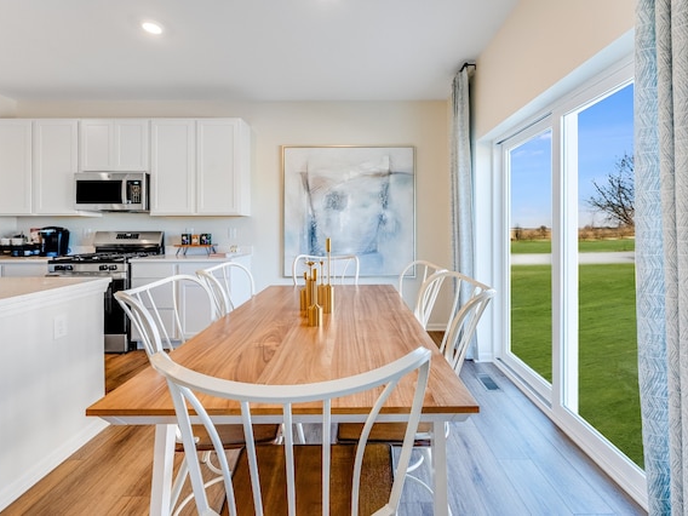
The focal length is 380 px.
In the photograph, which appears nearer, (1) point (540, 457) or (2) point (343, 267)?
(1) point (540, 457)

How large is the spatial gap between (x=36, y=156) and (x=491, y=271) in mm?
4679

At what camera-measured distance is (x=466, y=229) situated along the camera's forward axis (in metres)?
3.30

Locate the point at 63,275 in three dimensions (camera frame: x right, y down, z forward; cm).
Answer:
(-261, 16, 358)

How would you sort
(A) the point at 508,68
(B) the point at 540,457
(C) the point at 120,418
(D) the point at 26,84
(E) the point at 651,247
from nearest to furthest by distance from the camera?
(C) the point at 120,418 → (E) the point at 651,247 → (B) the point at 540,457 → (A) the point at 508,68 → (D) the point at 26,84

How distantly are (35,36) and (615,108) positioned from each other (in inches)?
156

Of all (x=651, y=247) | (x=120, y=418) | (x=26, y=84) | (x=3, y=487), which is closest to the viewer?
(x=120, y=418)

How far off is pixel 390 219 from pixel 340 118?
1255 millimetres

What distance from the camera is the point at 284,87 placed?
387 cm

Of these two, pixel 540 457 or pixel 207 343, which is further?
pixel 540 457

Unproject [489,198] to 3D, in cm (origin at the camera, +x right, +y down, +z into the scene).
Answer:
(133, -54, 343)

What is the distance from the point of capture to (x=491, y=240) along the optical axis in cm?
344

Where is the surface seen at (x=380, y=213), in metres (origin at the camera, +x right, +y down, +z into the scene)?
(0.41, -0.49, 4.18)

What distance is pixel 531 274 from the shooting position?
291 centimetres

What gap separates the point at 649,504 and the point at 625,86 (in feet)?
5.55

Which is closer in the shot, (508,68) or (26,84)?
(508,68)

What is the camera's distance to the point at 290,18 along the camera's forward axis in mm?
2669

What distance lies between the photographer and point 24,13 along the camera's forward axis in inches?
104

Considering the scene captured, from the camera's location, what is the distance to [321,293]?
163 cm

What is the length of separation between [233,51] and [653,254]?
3.20 m

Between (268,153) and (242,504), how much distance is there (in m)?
3.84

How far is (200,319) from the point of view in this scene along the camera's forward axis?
369 cm

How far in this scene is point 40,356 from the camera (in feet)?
6.10
